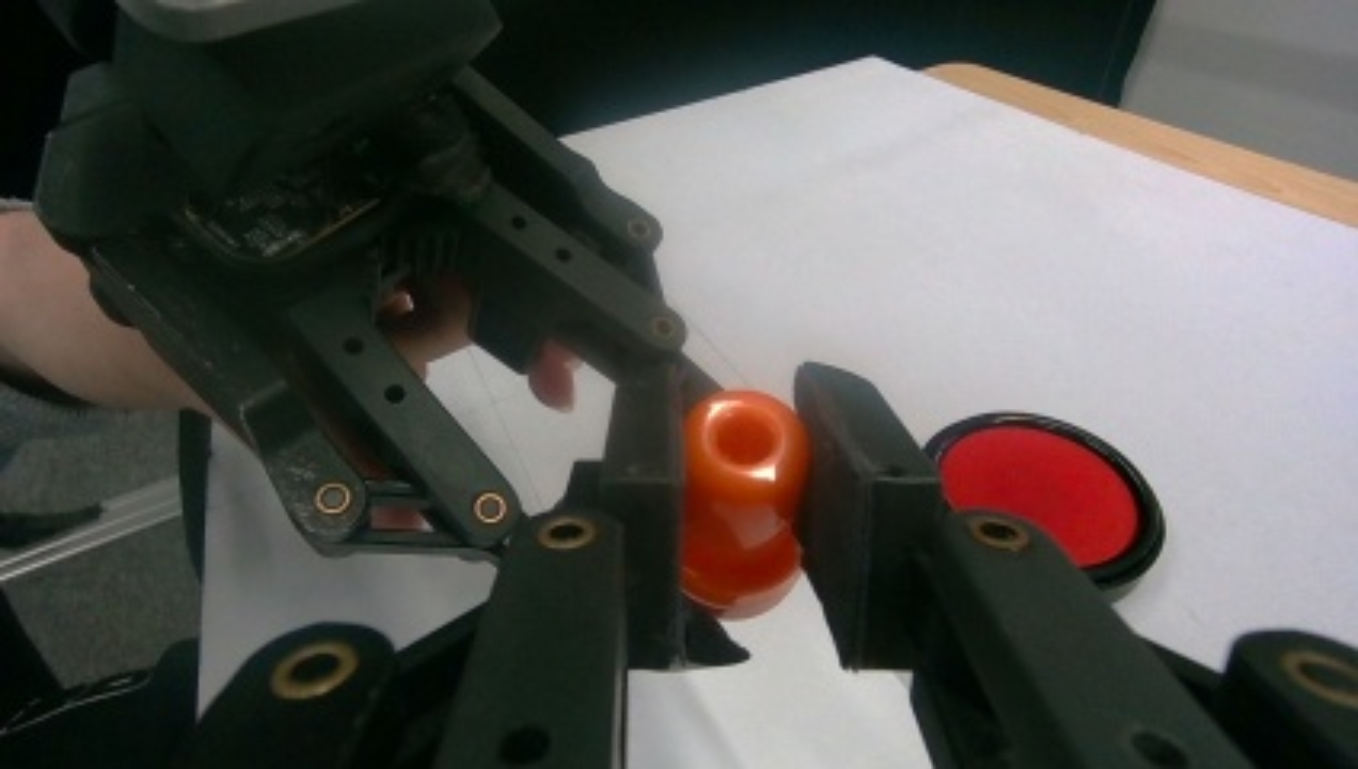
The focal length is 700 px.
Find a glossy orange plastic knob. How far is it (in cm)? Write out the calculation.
Pixel: (747, 453)
Edge pixels: (743, 617), (749, 393)
Size in the image = sqrt((749 - 743)^2 + (617 - 393)^2) = 224 px
Real size: about 3.2 cm
Distance from the camera = focal length * real size / size in the image = 700 * 3.2 / 224 = 10.0 cm
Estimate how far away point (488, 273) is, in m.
0.138
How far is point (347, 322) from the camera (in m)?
0.114
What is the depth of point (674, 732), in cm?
17.8
